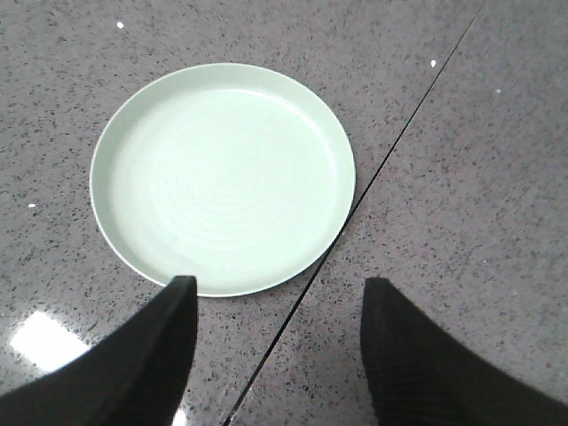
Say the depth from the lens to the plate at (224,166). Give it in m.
0.34 metres
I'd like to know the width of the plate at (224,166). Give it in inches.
7 inches
